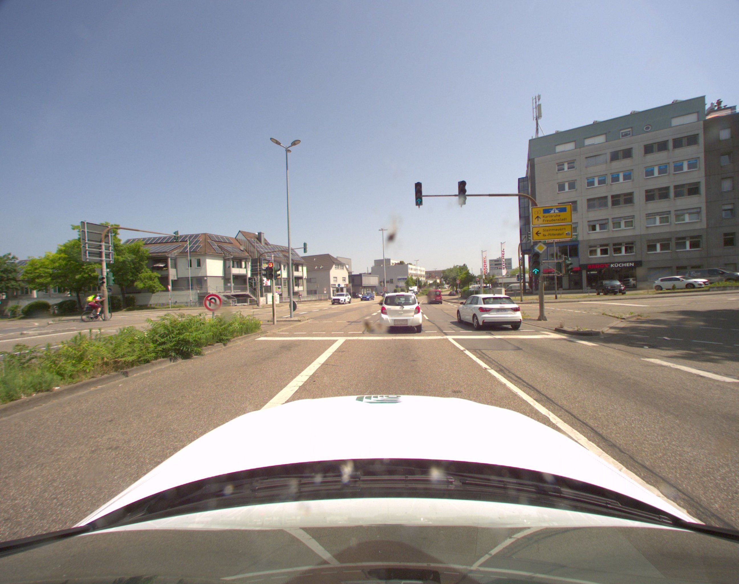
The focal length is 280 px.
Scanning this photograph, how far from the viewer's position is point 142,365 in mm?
5730

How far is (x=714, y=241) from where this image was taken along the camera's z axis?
32884mm

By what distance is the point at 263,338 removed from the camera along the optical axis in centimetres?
969

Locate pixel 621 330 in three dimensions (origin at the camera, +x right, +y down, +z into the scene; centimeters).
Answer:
(891, 143, 998)

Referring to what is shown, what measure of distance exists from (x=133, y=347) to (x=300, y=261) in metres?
54.8

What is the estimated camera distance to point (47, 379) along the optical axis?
14.1ft

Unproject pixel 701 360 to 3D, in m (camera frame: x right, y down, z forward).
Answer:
(6.88, 1.45, 5.82)

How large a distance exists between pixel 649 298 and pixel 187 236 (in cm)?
5961

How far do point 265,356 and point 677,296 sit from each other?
35.4 m

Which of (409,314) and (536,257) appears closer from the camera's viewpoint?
(409,314)

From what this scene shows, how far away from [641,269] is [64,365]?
5091 centimetres

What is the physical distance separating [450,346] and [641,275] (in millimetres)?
43354

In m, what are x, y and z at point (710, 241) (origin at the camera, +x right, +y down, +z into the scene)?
(40.17, -5.72, 33.06)

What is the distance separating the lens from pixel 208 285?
41.5 m

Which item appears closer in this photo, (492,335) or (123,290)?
(492,335)

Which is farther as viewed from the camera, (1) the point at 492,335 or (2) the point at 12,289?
(2) the point at 12,289

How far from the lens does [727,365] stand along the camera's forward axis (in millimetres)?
5363

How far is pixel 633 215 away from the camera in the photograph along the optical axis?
119 feet

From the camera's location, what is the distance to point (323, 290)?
73.3 metres

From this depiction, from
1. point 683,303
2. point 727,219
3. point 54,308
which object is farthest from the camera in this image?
point 54,308

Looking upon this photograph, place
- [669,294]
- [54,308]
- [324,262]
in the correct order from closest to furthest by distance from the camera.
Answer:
[669,294], [54,308], [324,262]

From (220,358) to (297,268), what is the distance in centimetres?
5556

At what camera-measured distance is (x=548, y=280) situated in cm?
4078
